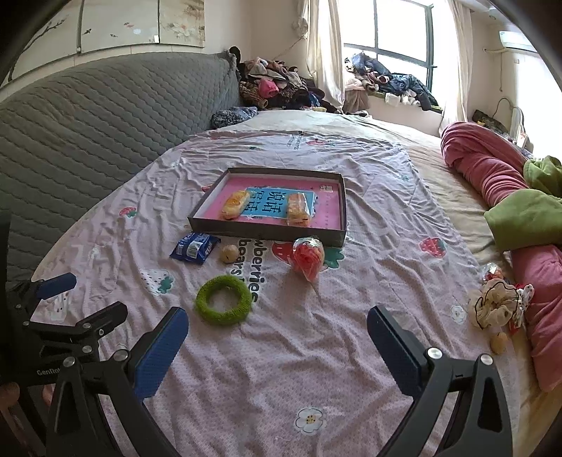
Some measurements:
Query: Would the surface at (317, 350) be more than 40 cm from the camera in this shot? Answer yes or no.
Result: No
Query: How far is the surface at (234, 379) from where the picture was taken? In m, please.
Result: ~0.207 m
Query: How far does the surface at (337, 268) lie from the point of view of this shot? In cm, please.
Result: ~33.2 cm
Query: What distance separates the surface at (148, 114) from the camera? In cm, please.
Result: ~74.8 cm
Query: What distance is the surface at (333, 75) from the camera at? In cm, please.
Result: ~229.5 cm
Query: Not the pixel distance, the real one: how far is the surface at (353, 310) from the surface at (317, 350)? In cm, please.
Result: ~7.6 cm
